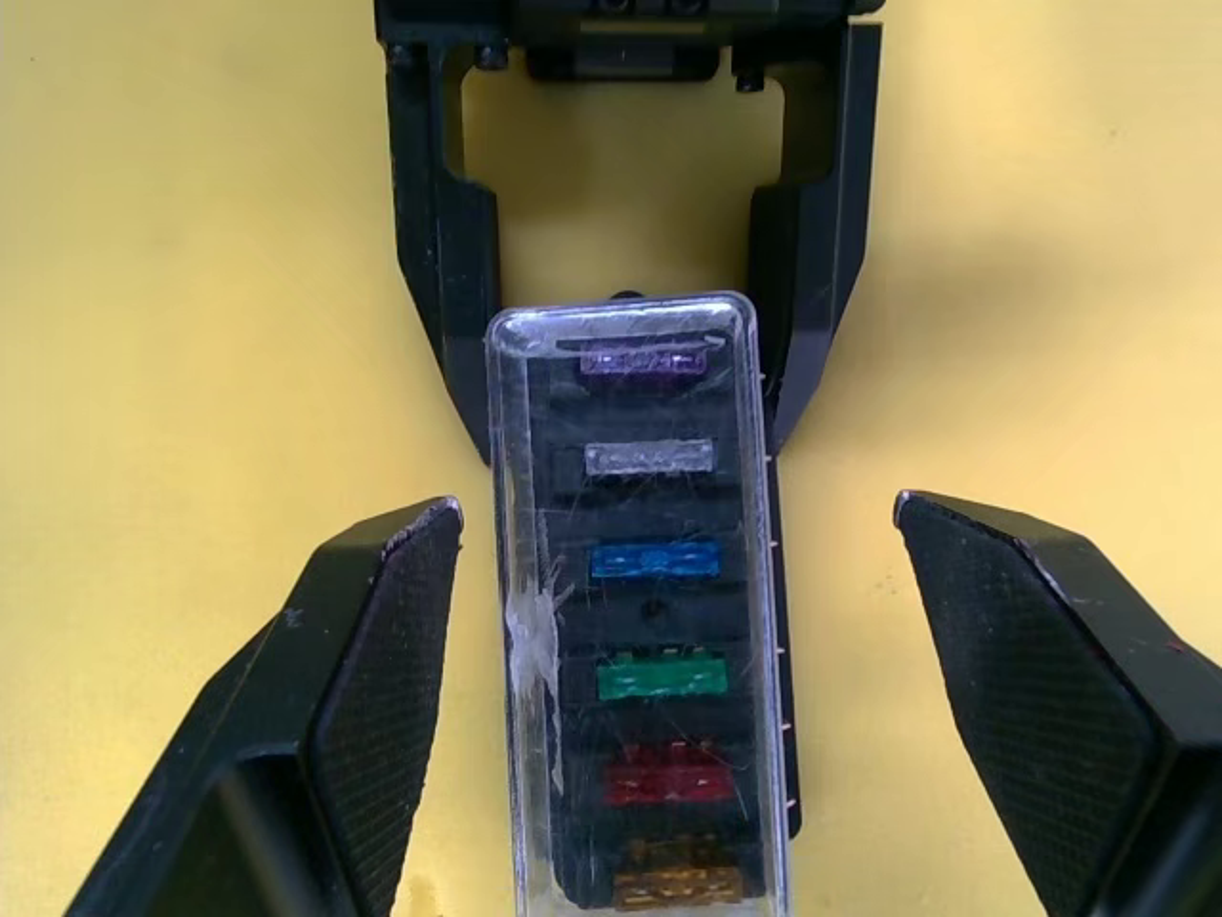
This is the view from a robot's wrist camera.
[request] What depth does the camera see the green fuse seen at x=697, y=673 at? Report lengths in inches. A rough figure will do. Number only.
[reply] 4
[request] Checking: how far is the red fuse seen at x=676, y=772 from my camera right now? Report lengths in inches. A rough figure will do. Number only.
[reply] 4
